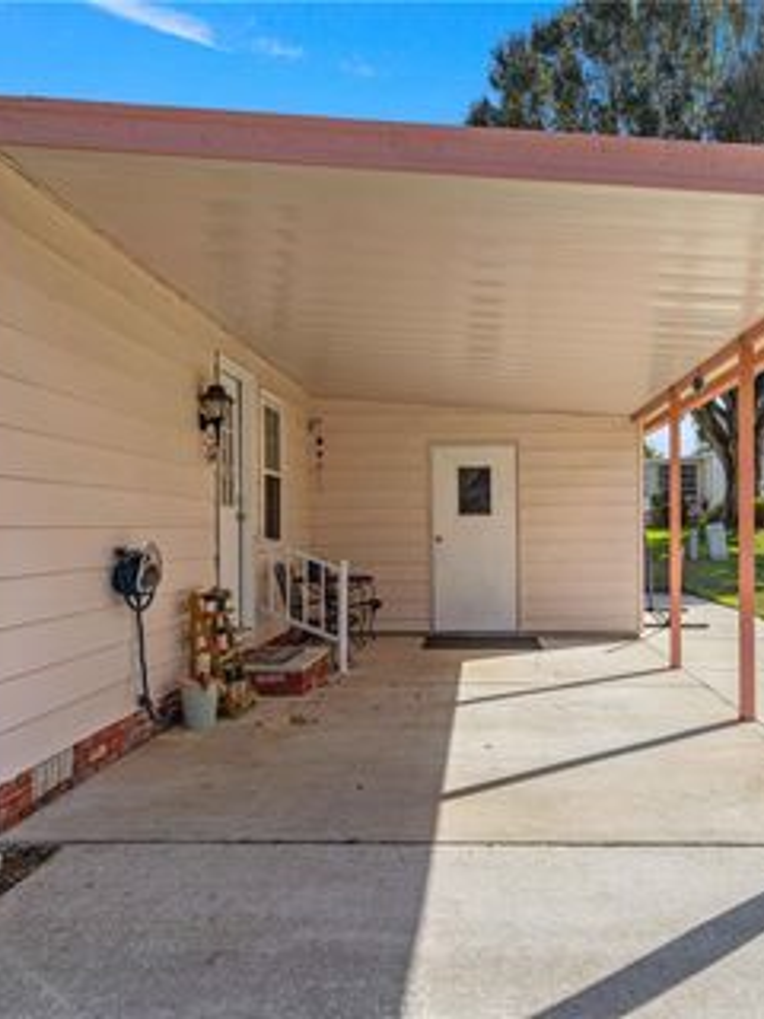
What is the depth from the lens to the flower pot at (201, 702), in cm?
484.8
